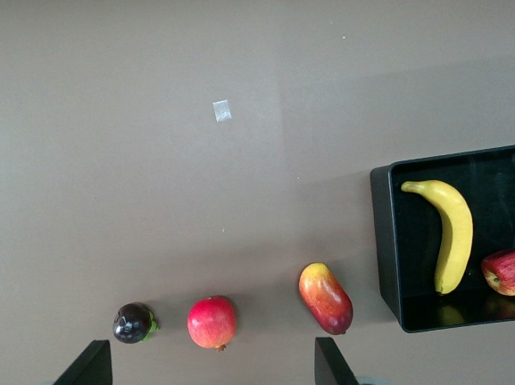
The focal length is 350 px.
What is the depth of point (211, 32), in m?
0.53
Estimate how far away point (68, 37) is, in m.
0.54
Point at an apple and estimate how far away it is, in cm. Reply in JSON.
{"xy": [503, 270], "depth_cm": 51.3}
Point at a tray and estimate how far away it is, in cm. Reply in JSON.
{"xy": [382, 239], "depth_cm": 52.5}
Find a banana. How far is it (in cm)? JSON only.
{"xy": [452, 229], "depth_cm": 52.4}
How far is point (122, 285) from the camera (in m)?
0.59
